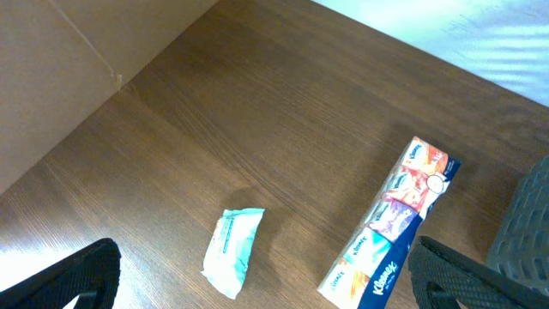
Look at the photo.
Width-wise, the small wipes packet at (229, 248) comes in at 5.9cm.
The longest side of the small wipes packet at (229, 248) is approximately 11.2cm.
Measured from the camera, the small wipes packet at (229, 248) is 38.7cm away.
